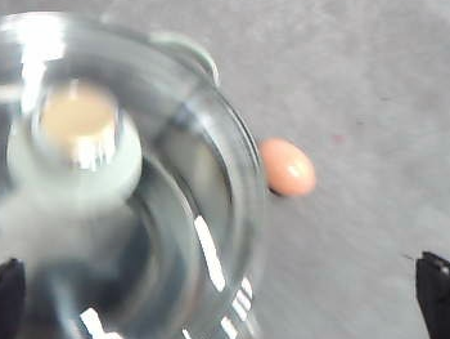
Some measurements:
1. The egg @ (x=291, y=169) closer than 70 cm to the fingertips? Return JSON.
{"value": true}
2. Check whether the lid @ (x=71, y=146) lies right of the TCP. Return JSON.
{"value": false}
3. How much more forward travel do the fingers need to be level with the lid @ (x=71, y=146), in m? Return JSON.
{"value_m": 0.161}
